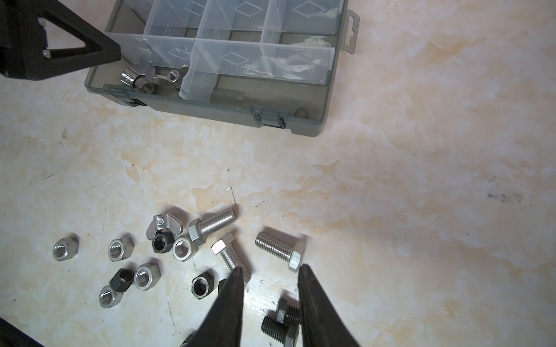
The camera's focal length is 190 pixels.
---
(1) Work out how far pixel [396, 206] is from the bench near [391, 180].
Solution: 2.5 centimetres.
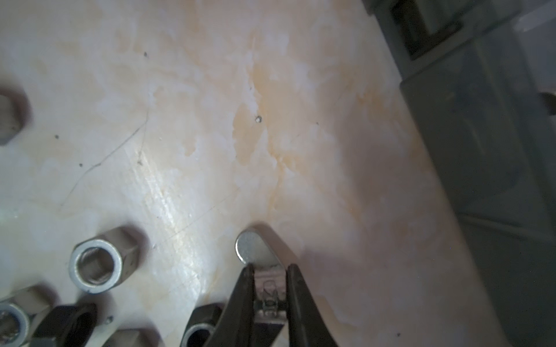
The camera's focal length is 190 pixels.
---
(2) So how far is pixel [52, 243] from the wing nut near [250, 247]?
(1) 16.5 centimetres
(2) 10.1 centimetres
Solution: 2
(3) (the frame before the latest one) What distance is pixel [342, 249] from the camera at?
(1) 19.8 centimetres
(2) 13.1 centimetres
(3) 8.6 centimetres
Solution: 1
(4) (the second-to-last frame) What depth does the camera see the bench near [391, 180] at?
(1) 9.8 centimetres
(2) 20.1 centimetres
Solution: 2
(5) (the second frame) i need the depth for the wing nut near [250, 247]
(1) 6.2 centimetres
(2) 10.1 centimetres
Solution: 2
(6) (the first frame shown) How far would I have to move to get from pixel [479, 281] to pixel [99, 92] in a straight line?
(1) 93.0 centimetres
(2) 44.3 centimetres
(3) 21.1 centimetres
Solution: 2
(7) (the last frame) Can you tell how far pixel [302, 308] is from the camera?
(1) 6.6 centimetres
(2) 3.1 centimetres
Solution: 1
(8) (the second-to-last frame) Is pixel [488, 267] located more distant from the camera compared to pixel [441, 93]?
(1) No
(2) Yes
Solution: 1
